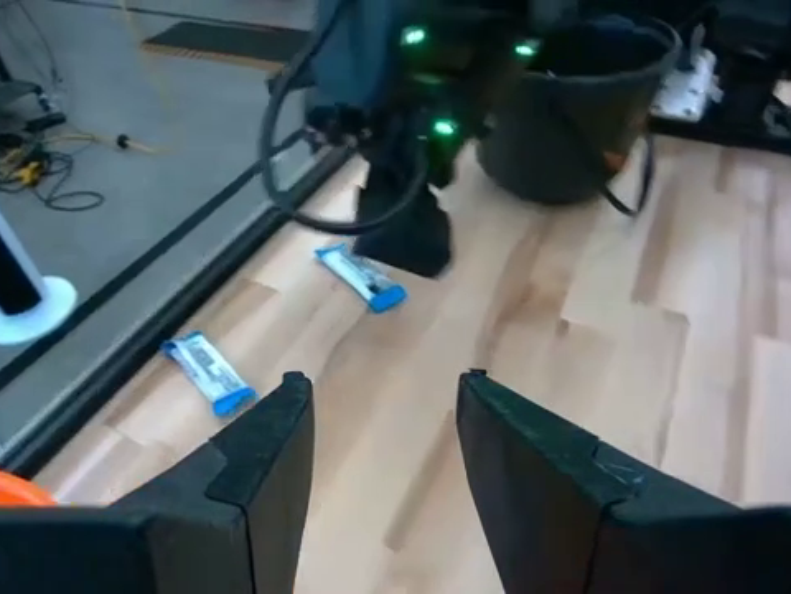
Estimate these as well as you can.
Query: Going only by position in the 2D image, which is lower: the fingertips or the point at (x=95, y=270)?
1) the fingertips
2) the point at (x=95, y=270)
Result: 1
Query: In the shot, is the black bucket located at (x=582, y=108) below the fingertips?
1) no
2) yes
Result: 1
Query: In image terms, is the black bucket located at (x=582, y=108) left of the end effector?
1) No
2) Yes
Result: 1
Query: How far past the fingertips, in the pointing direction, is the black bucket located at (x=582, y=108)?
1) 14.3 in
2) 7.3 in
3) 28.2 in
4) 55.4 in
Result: 1
